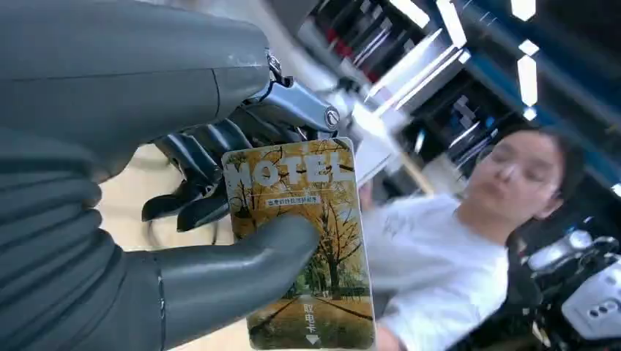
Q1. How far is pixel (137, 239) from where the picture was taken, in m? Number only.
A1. 0.379

